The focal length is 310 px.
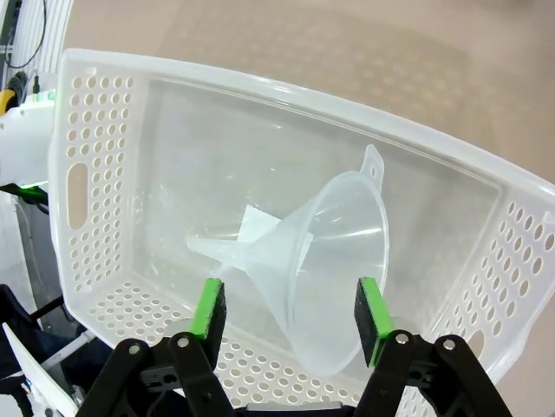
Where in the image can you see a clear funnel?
(334,261)

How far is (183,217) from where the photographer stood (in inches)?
9.40

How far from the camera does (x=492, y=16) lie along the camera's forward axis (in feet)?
0.405

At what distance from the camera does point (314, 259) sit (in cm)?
21.0

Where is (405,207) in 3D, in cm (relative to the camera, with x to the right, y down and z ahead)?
(7.6, -0.4, 17.8)

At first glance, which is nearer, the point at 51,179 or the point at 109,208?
the point at 51,179

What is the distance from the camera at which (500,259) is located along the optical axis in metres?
0.140

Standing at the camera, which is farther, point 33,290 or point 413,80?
point 33,290

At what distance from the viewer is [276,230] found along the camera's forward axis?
8.24 inches

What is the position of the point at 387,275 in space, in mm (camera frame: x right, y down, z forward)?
(70, 40, 194)

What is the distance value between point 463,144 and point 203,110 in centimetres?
16.9

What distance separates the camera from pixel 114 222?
245 millimetres

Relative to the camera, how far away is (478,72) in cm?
13.8

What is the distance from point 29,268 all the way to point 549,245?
108.06 inches

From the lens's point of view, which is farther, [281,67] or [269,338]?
[269,338]

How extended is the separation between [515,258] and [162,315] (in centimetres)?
26.0

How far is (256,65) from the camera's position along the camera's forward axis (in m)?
0.184

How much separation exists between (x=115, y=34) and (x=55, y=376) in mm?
1613
